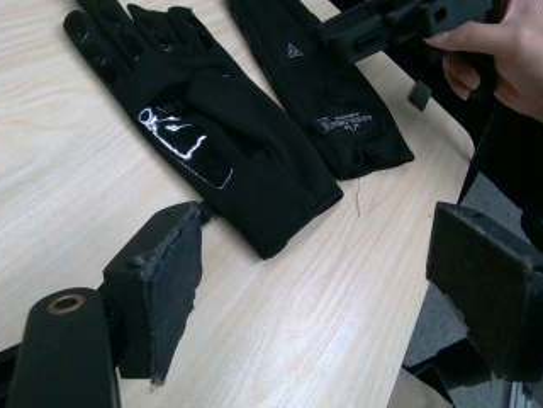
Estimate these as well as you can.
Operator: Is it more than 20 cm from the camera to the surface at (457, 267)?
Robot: no
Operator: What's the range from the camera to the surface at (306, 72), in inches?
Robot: Depth: 12 in.
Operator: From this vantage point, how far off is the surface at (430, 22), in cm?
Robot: 24 cm or so.
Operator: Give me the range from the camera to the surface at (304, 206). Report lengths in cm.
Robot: Its depth is about 22 cm.
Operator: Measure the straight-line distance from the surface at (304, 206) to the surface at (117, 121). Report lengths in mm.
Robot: I'd say 120 mm.
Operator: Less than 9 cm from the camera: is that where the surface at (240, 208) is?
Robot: no
